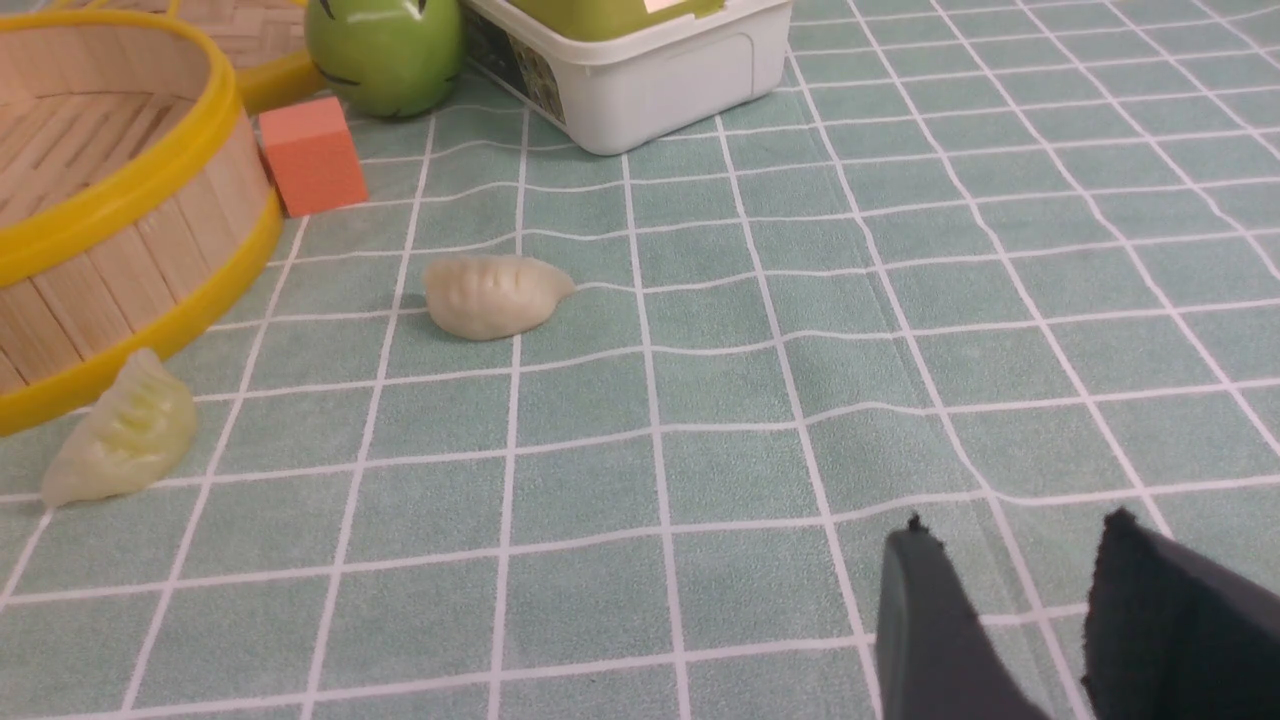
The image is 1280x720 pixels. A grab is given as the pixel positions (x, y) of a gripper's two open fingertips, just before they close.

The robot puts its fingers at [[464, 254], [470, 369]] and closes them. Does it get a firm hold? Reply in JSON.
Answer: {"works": true}

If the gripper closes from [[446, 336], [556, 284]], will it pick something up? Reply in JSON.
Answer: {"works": false, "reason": "slips"}

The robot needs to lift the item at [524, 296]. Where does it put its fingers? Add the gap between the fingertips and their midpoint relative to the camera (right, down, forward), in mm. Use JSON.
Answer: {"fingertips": [[408, 281], [568, 325]], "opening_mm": 71, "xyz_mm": [-65, -28, 343]}

